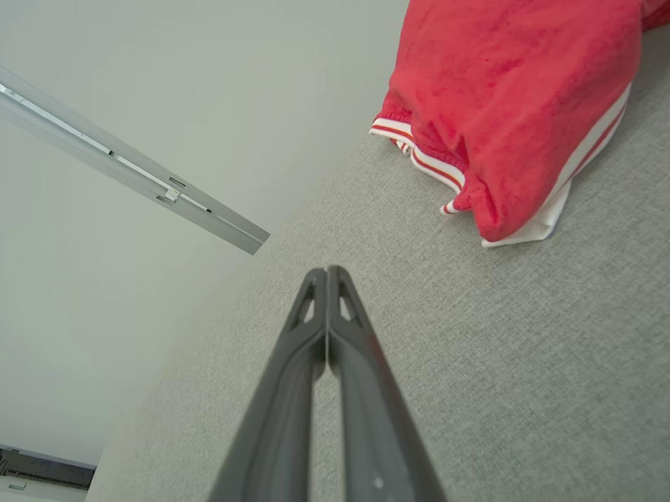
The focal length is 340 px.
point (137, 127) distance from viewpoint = 658 millimetres
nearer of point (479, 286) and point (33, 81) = point (479, 286)
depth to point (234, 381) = 317 millimetres
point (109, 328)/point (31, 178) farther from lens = point (109, 328)
